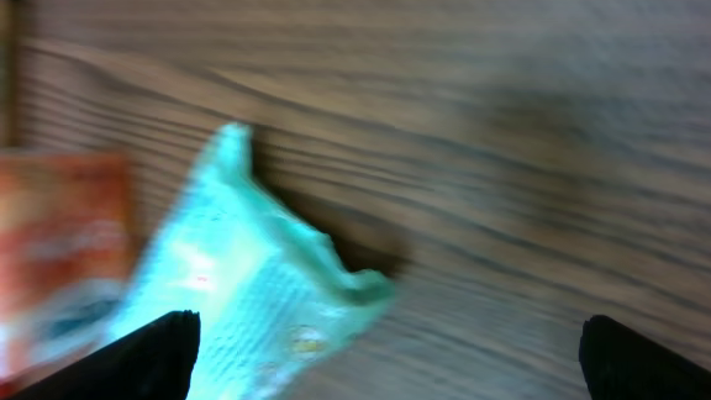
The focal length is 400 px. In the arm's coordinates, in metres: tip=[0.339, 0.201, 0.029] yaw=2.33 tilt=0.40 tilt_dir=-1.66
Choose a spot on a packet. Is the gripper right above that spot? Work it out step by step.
Packet: at (240, 264)
Going straight down, the gripper lands at: (424, 278)
Offset right in the image ≈ -0.052 m
Offset up in the image ≈ 0.008 m
Image right, in the arm's axes = (cos(yaw), sin(yaw)) = (cos(2.33), sin(2.33)) = (-0.688, 0.725)
Image up, in the arm's axes = (-sin(yaw), cos(yaw)) = (-0.725, -0.688)
Move = offset right · image right + offset up · image up = -0.052 · (-0.688, 0.725) + 0.008 · (-0.725, -0.688) = (0.030, -0.043) m
Goal = tip + move = (0.339, 0.201) + (0.030, -0.043) = (0.369, 0.158) m
Distance to move = √(0.030² + (-0.043)²) = 0.052 m
Lined up (within 0.02 m)? 0.052 ≥ 0.02, so no
